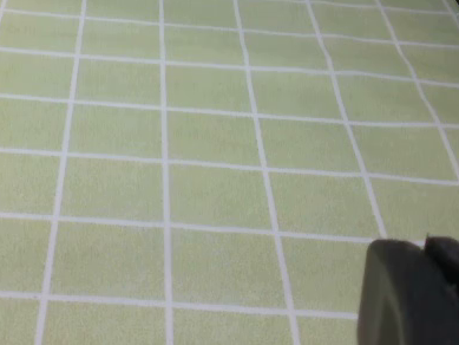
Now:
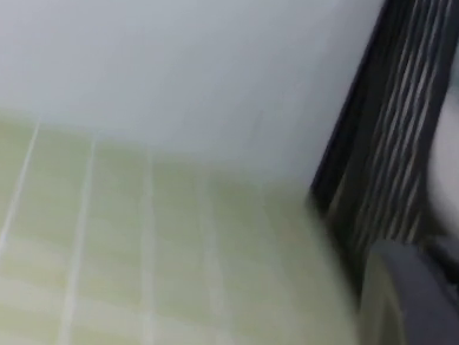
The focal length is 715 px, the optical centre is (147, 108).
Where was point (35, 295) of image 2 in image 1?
[127, 65]
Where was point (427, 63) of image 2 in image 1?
out of view
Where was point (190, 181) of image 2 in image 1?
out of view
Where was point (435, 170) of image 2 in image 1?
out of view
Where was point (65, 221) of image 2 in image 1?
out of view
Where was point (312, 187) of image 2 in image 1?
out of view
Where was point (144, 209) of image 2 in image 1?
out of view
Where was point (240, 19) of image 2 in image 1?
out of view
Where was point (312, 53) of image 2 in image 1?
out of view
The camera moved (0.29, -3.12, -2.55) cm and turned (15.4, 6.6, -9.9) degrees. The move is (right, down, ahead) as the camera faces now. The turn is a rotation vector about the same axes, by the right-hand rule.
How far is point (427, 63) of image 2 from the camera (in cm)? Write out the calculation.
Match in image 1: out of view, so can't triangulate
Depth by eye ≈ 48.9 cm
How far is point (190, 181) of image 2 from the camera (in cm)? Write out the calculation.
Match in image 1: out of view, so can't triangulate
Depth by eye ≈ 60.0 cm
